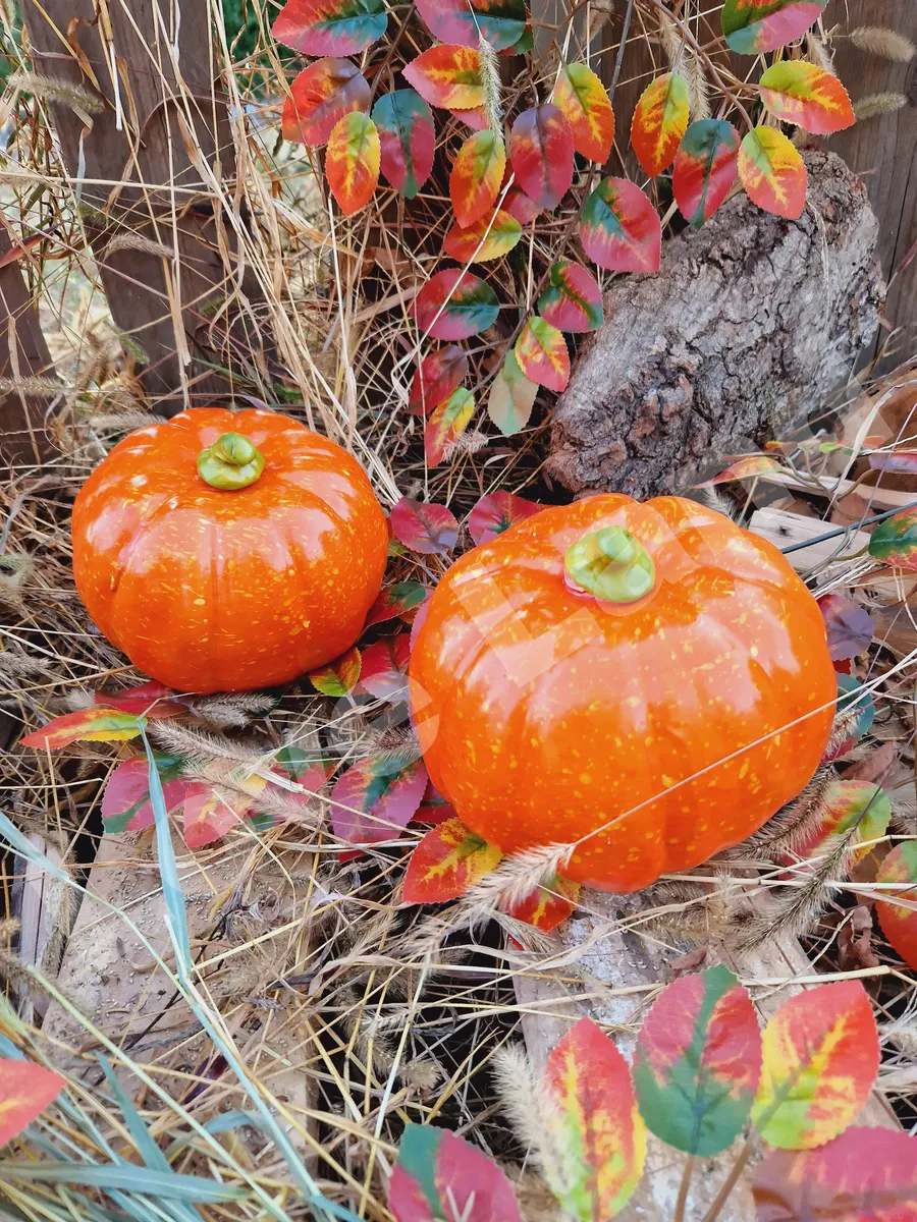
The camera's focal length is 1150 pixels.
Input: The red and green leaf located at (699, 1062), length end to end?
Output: 2.6 inches
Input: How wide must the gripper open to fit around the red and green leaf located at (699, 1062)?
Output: 1.8 inches
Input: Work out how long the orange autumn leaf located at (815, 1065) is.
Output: 2.5 inches
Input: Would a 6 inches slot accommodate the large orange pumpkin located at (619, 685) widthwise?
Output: no
